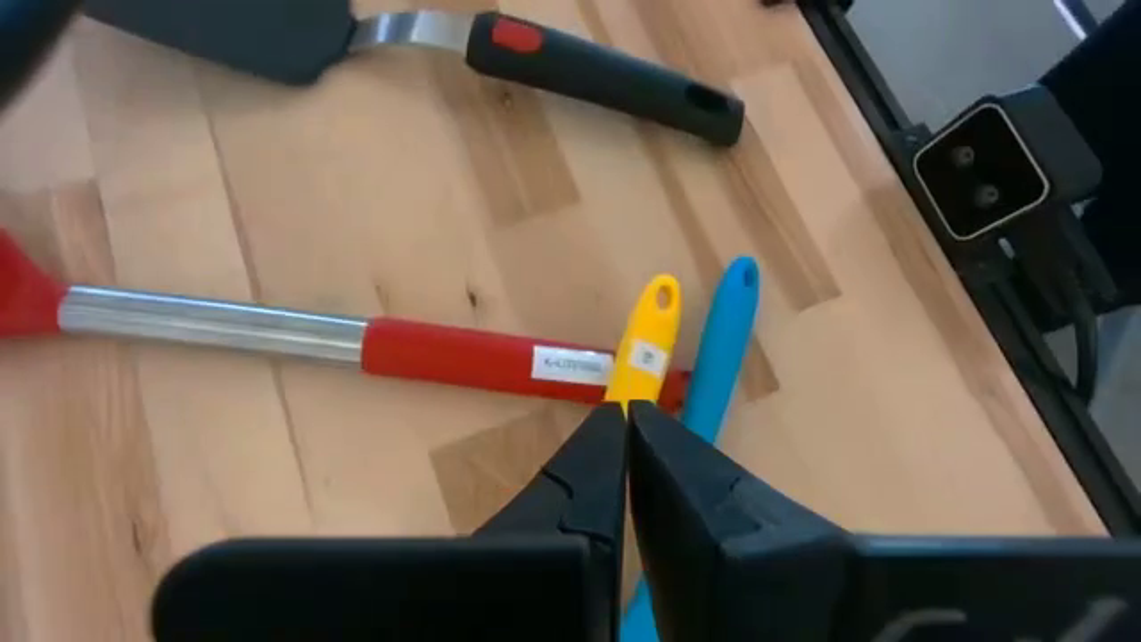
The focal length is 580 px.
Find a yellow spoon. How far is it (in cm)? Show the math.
Position in the image: (644, 345)
Edge pixels: (623, 335), (673, 350)
Apparent span = sqrt((673 - 623)**2 + (350 - 335)**2) = 52 px
Physical span ~ 1.8 cm
Distance from the camera = focal length * physical span / apparent span = 580 * 1.8 / 52 = 20.1 cm
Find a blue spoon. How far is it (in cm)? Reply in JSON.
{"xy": [714, 348], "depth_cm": 20.7}
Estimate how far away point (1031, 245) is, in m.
0.222
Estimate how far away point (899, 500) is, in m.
0.219
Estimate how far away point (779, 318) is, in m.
0.234
